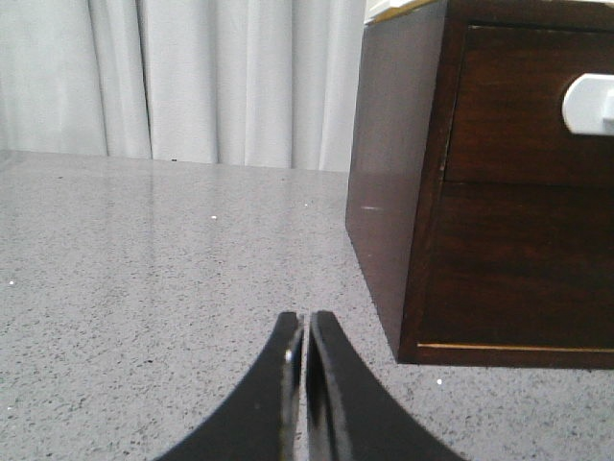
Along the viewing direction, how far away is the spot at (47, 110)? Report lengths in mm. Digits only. 751
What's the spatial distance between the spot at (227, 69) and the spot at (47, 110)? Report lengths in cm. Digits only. 29.2
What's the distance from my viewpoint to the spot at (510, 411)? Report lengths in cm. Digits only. 26.3
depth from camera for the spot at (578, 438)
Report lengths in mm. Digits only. 247
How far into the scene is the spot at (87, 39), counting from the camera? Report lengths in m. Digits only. 0.714
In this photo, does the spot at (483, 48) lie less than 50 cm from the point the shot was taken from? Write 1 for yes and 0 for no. 1
